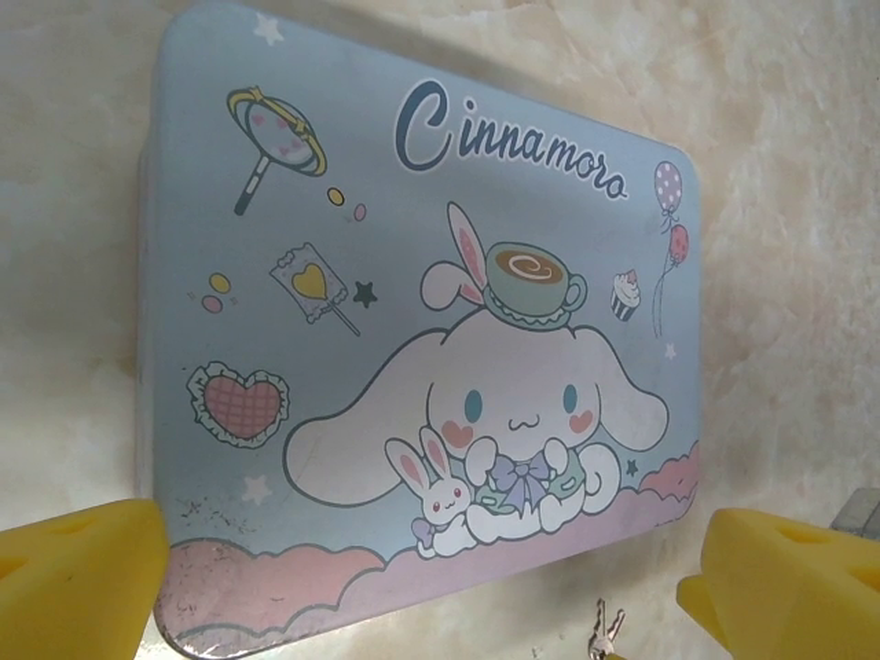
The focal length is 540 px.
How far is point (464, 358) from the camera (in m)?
0.136
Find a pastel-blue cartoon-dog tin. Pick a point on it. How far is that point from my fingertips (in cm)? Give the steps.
Where the fingertips would meet: pixel (435, 531), depth ≈ 9.4 cm
Pastel-blue cartoon-dog tin: pixel (414, 275), depth ≈ 12.7 cm
Ahead = object depth - fingertip depth = 12.7 - 9.4 = 3.3 cm
Right of the fingertips ≈ -0.5 cm
Down from the fingertips ≈ -4.8 cm
Straight-line distance = √(ahead² + right² + down²) = √(3.3² + (-0.5)² + (-4.8)²) = 5.8 cm
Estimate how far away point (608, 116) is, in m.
0.281
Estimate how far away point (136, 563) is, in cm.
8.6
